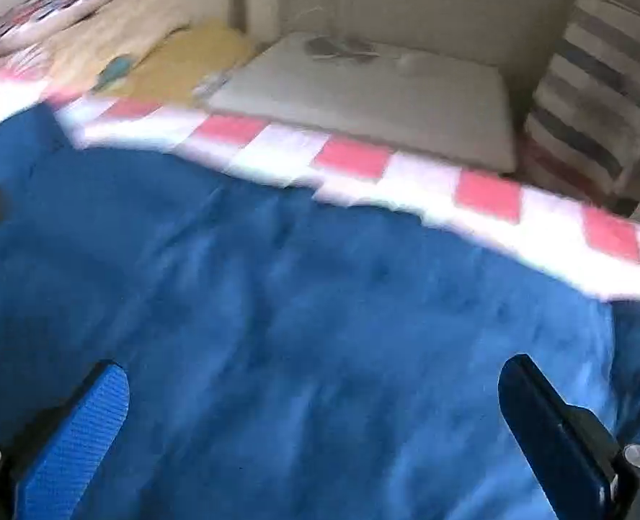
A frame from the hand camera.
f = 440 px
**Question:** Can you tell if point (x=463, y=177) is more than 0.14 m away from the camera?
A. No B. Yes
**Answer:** B.

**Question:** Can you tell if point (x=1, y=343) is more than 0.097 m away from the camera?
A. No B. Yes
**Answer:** B.

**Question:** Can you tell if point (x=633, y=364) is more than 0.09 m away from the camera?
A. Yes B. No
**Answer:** A.

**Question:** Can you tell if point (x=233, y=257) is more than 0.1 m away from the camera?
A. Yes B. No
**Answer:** A.

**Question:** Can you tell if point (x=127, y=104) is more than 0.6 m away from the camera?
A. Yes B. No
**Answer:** B.

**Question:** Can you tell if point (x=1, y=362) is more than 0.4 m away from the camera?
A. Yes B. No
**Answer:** B.

